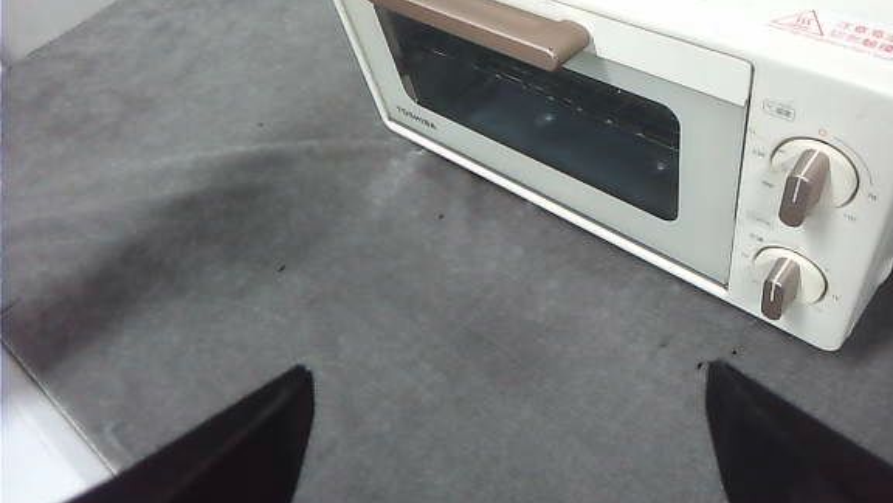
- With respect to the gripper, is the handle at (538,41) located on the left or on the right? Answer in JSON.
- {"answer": "right"}
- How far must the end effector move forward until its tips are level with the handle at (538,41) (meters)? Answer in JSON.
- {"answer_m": 0.233}
